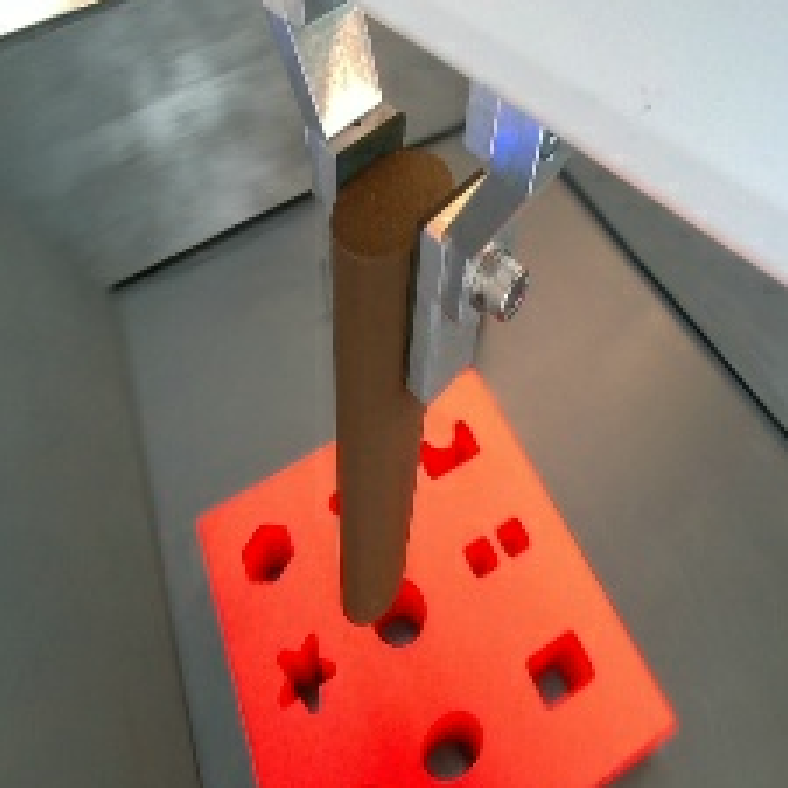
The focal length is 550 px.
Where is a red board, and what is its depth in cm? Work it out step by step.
Pixel: (502, 688)
Edges: (254, 745), (583, 557)
Span in pixels = √((583 − 254)² + (745 − 557)²) = 379 px
Physical span ≈ 22.1 cm
Depth = focal length × physical span / span in pixels = 550 × 22.1 / 379 = 32.1 cm
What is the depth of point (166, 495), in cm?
46.5
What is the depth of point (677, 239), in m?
0.51
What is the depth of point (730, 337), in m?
0.47
